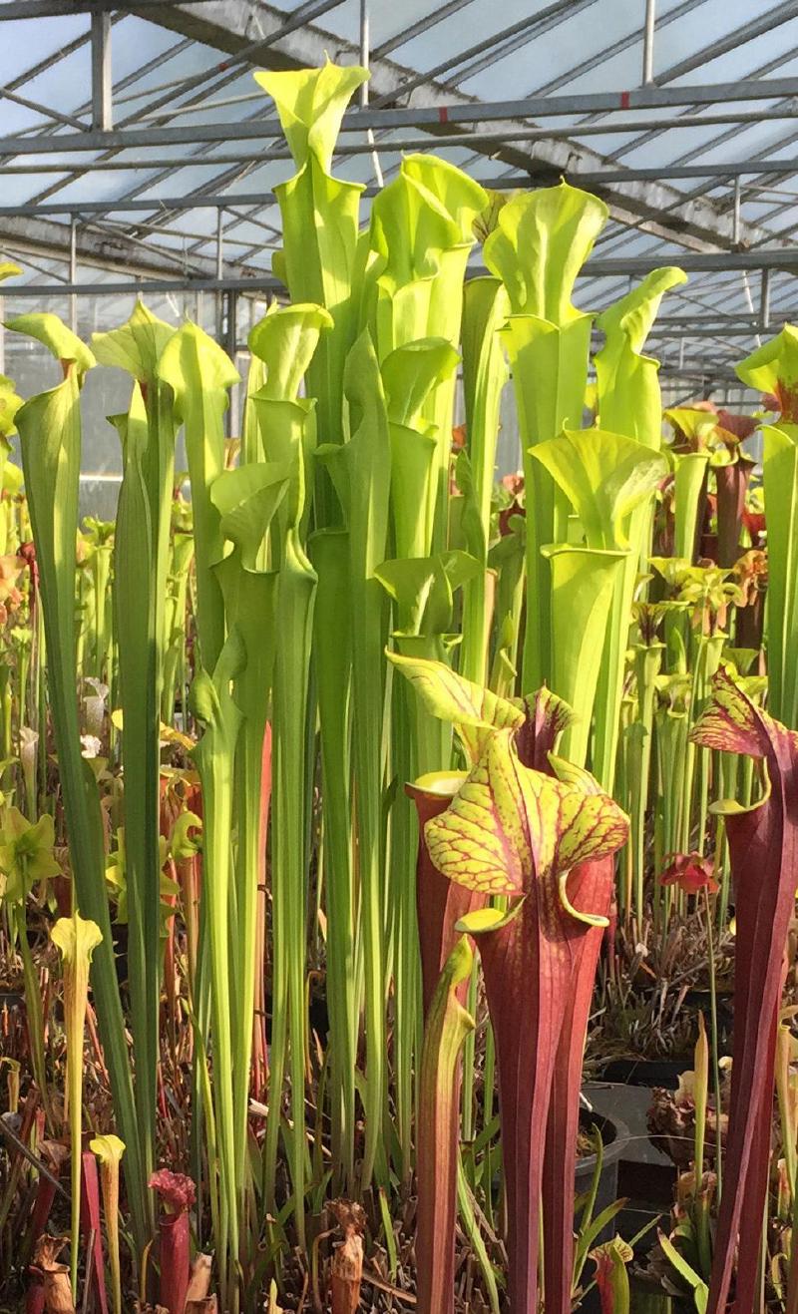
(1) Is the black plastic pot near (607,1164) at less than 1 m from the camera? Write 1 for yes and 0 for no.
Solution: 0
(2) Where along the depth axis is the spot at (408,541), counting from the camera?
Solution: 1.60 m
(3) depth of the spot at (407,389)
Solution: 1.57 m
(4) Tell me if the spot at (346,465) is beyond 0.9 m from the camera. Write 1 for yes and 0 for no.
Solution: 1
(5) please estimate depth for the spot at (510,928)
Solution: 1.43 m
(6) Find the real distance, not the image one, between the spot at (407,389) and the black plastic pot near (607,1164).
Solution: 0.75 m
